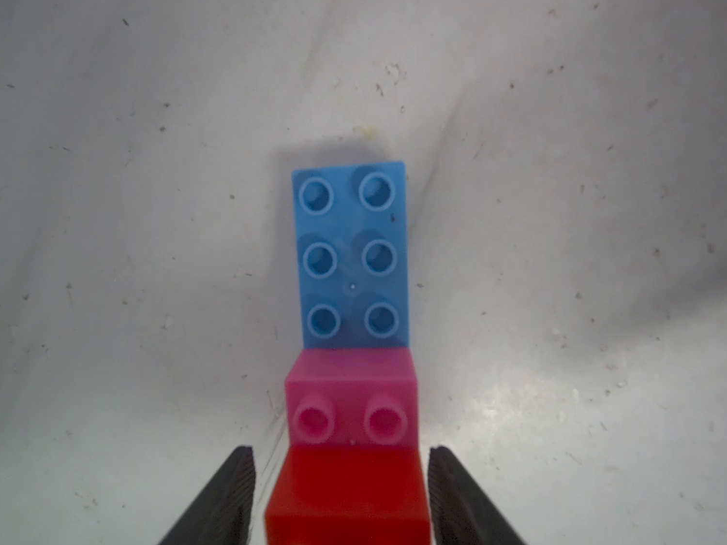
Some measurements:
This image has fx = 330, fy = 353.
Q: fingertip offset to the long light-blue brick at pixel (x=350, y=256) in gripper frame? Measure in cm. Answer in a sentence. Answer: 0.1 centimeters to the right, 5.3 centimeters up and 2.2 centimeters forward to get there.
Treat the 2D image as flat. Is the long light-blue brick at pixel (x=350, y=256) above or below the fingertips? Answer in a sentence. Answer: The long light-blue brick at pixel (x=350, y=256) appears above the fingertips in the 2D image.
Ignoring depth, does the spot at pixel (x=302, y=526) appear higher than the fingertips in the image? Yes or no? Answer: No.
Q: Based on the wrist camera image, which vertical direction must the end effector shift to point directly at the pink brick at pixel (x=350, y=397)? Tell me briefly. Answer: Should be up.
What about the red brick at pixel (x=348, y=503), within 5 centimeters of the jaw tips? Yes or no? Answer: Yes.
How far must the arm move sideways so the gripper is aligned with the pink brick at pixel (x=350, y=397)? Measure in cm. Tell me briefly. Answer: 0.1 centimeters to the right, approximately.
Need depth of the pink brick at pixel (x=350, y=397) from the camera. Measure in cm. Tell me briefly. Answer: Approximately 7.7 centimeters.
